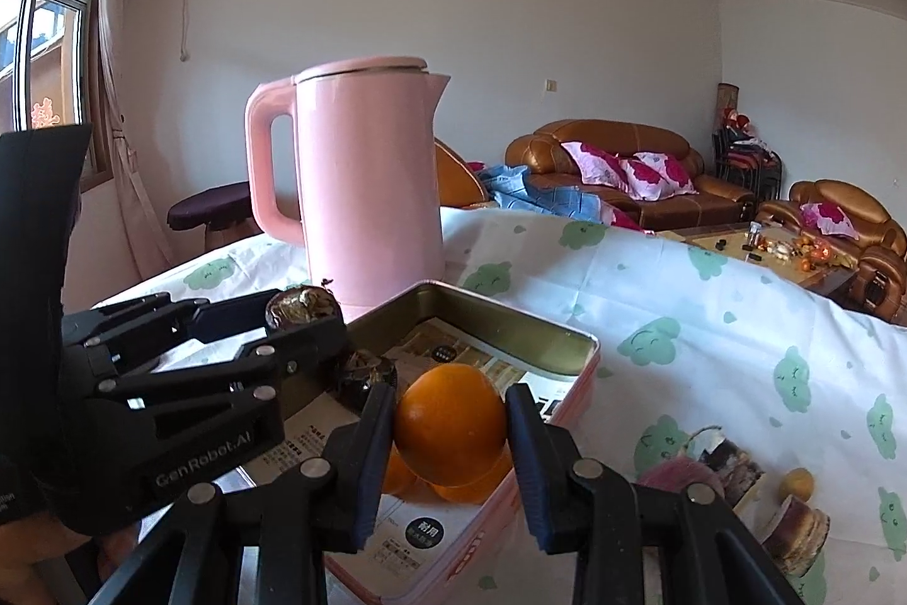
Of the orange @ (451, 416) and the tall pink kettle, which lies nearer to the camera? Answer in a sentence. In this photo, of the orange @ (451, 416) and the tall pink kettle, the one closer to the camera is the orange.
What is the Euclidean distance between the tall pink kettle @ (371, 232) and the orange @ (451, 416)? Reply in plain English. Straight-line distance, the tall pink kettle @ (371, 232) to the orange @ (451, 416): 24.6 cm.
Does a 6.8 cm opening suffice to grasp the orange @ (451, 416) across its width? yes
